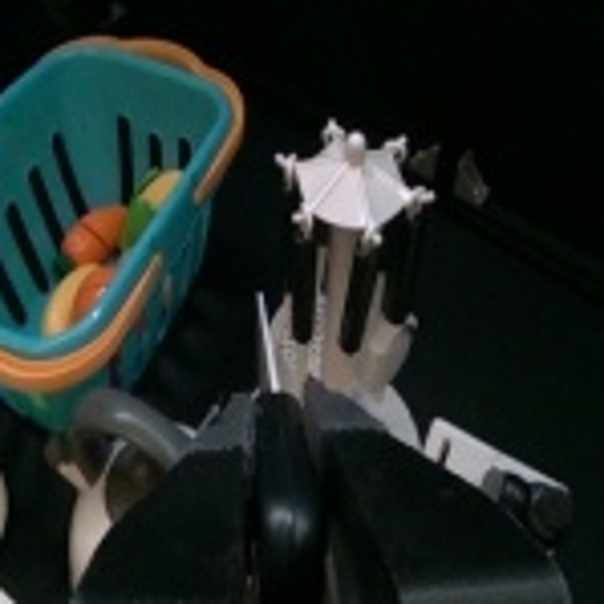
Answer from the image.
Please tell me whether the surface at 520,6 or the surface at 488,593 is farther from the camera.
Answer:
The surface at 520,6.
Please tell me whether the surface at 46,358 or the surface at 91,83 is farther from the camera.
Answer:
The surface at 91,83.
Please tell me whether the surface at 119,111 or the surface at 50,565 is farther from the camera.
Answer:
The surface at 119,111.
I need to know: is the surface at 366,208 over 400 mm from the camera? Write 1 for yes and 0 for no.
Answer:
0
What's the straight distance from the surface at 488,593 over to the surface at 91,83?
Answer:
516 mm.
